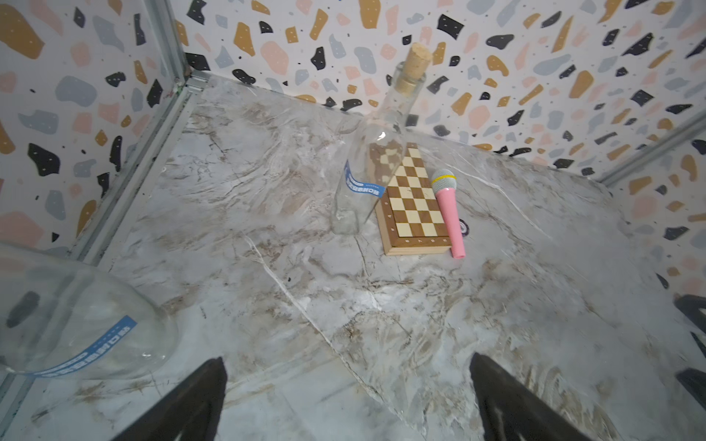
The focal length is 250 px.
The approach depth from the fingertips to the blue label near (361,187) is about 24.6cm.
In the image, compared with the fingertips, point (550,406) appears lower.
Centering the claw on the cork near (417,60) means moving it 6.0cm right and 11.4cm up.
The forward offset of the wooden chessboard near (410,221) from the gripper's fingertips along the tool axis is 33.9cm.
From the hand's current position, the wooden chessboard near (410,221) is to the right.
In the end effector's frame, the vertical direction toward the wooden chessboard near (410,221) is down.
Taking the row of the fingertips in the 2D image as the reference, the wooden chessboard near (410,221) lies above it.
